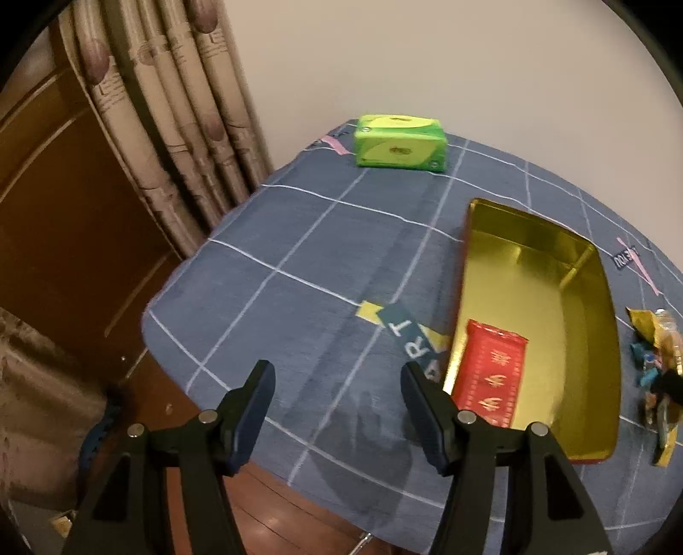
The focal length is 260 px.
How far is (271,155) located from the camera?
2.510 ft

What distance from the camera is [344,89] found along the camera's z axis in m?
0.463

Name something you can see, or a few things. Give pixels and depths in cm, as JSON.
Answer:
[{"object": "gold tin box", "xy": [555, 299], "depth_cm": 21.3}, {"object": "red snack packet", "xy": [492, 374], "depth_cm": 17.5}, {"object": "green tissue pack", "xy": [399, 142], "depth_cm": 31.8}]

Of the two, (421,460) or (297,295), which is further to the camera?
(297,295)

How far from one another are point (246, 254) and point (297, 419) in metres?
0.194

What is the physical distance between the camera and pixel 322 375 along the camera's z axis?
20.6cm

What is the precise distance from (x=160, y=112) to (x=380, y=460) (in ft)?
2.531

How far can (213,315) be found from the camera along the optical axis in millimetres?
251

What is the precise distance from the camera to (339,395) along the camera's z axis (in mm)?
195

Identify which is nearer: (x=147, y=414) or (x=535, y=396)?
(x=535, y=396)

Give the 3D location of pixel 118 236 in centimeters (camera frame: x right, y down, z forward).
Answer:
(-69.0, -18.4, 59.9)

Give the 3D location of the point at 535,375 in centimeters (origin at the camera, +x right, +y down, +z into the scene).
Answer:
(17.9, 7.3, 17.7)

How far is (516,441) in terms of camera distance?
0.060 m

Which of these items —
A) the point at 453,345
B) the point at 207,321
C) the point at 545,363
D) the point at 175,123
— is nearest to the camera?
the point at 453,345

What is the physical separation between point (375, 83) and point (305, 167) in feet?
0.908

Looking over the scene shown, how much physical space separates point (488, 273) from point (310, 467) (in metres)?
0.246

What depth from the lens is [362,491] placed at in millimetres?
151

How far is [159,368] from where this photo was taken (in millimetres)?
783
